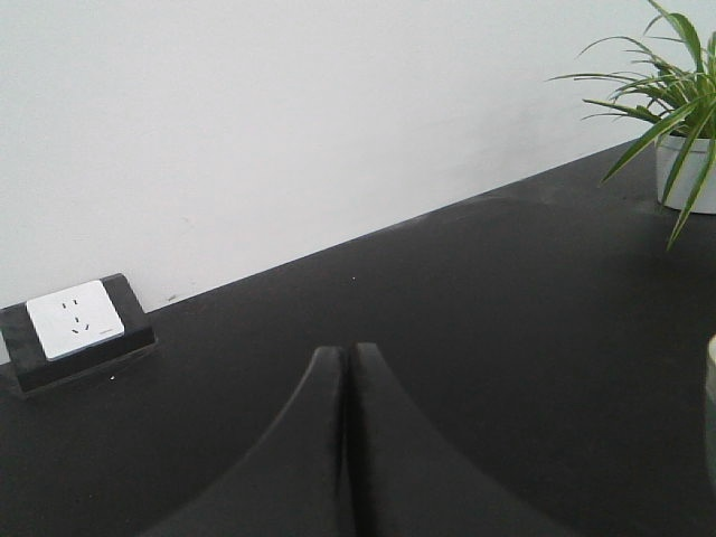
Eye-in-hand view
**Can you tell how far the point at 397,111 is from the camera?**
94.9 cm

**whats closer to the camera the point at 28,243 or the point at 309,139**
the point at 28,243

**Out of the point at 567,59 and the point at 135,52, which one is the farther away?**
the point at 567,59

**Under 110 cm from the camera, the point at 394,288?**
yes

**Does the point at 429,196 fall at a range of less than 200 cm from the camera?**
yes

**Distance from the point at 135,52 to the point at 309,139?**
27.8 cm

